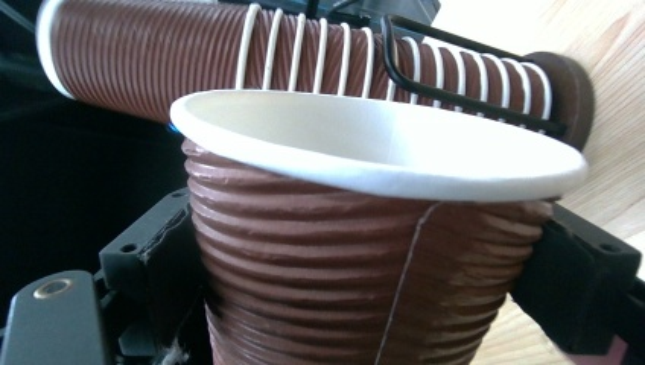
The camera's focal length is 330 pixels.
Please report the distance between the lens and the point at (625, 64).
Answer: 180 millimeters.
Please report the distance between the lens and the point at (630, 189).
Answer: 166 millimeters.
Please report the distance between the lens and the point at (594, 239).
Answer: 63 millimeters.
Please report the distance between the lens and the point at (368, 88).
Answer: 183 millimeters.
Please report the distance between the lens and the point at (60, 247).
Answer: 1240 millimeters.
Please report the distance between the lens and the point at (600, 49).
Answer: 196 millimeters.
